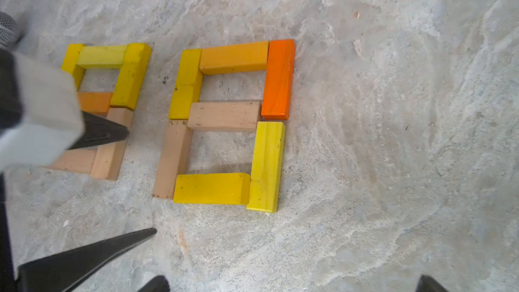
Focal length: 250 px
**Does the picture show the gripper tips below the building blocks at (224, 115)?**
yes

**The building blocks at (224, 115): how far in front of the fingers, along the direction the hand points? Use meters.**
0.209

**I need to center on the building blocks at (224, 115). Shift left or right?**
left

